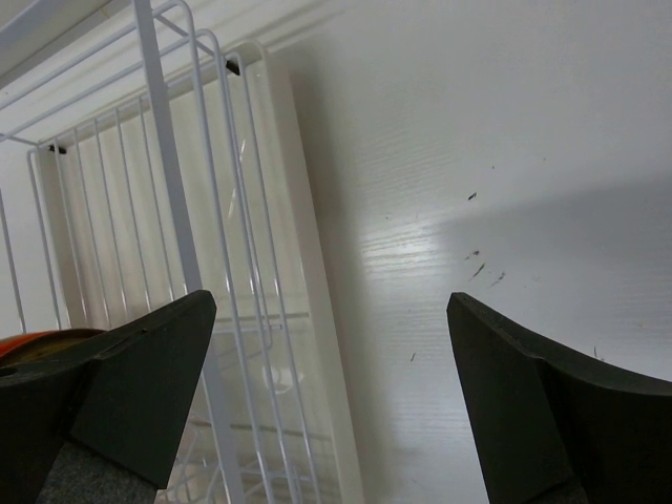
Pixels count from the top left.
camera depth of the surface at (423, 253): 28.8 centimeters.
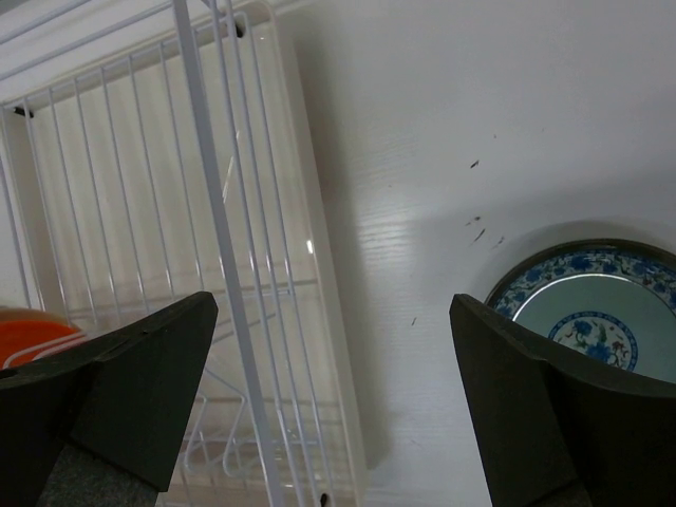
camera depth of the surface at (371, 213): 31.3 centimeters.
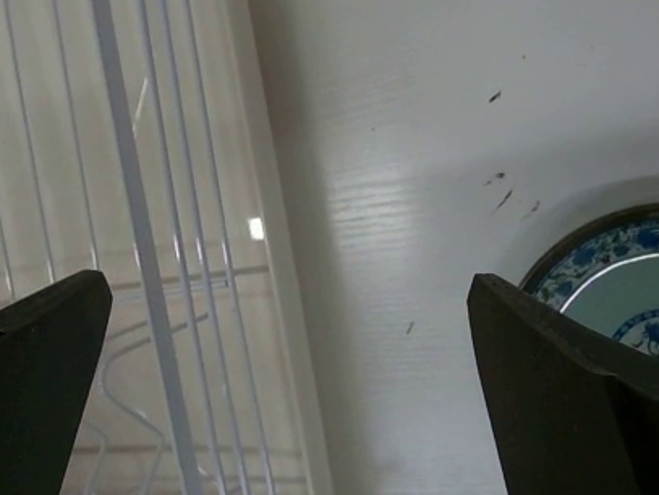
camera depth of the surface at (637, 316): 29.2 centimeters.
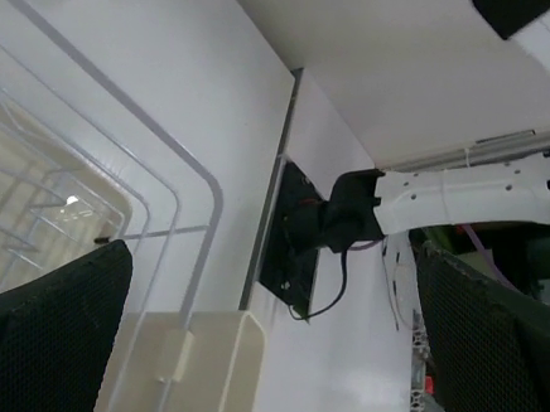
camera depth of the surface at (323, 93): 84.9 centimeters.
